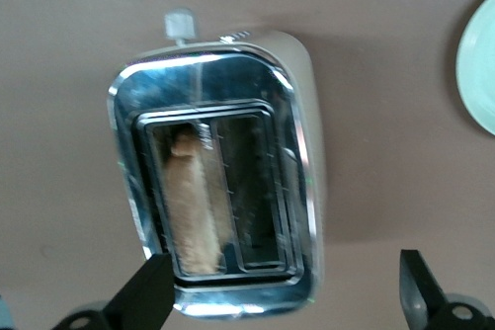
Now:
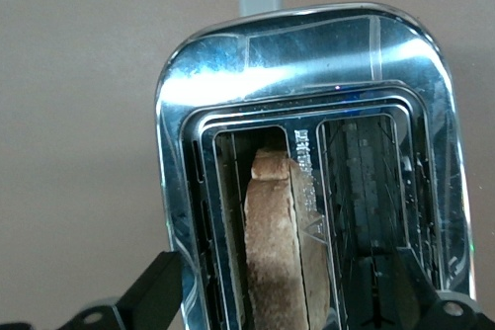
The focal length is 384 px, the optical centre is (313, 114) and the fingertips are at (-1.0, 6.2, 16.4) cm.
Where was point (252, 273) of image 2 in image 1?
[172, 211]
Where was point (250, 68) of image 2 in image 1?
[169, 88]
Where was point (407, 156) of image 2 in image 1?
[270, 140]
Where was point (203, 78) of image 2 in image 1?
[140, 93]
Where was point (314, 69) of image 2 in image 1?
[209, 90]
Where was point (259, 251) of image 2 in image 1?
[174, 200]
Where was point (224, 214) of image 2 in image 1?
[160, 175]
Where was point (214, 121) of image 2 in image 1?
[151, 118]
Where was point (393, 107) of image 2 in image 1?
[260, 111]
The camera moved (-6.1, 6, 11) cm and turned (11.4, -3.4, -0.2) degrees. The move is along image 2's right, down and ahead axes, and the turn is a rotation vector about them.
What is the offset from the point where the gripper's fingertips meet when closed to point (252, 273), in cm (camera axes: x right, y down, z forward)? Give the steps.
Match in image 1: (172, 211)
Lens distortion: small
With the camera's turn undone = (172, 211) rotated by (-11.4, 3.4, 0.2) degrees = (188, 294)
Disparity in x = 188 - 252 = -64 px
Pixels from centre = 188 - 313 = -125 px
Depth = (focal length × move right - pixels from centre × move ahead) / disparity = (384 × (-6.1) - (-125) × 11) / (-64) = (-2342.4 - (-1375)) / (-64) = -967.4 / (-64) = 15.1 cm
Right of the camera = (x - centre x) × depth / focal length = (252 - 313) × 15.1 / 384 = -2.4 cm
Down from the camera = (y - centre y) × depth / focal length = (273 - 114) × 15.1 / 384 = 6.3 cm
Offset = (right, down, depth) - fingertips = (-2.4, 6.3, 15.1) - (-1.0, 6.2, 16.4) = (-1.4, 0.1, -1.3) cm
Between the fingers? yes
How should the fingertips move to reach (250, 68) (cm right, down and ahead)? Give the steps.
Match in image 1: (169, 88)
Lens distortion: small
With the camera's turn undone = (169, 88) rotated by (-11.4, 3.4, 0.2) degrees = (194, 164)
Disparity in y = 164 - 68 = 96 px
Pixels from centre = 164 - 114 = 50 px
Depth = (focal length × move down - pixels from centre × move ahead) / disparity = (384 × 6 - 50 × 11) / 96 = (2304 - 550) / 96 = 1754 / 96 = 18.3 cm
Right of the camera = (x - centre x) × depth / focal length = (250 - 313) × 18.3 / 384 = -3.0 cm
Down from the camera = (y - centre y) × depth / focal length = (68 - 114) × 18.3 / 384 = -2.2 cm
Offset = (right, down, depth) - fingertips = (-3.0, -2.2, 18.3) - (-1.0, 6.2, 16.4) = (-2.0, -8.4, 1.9) cm
Between the fingers? no
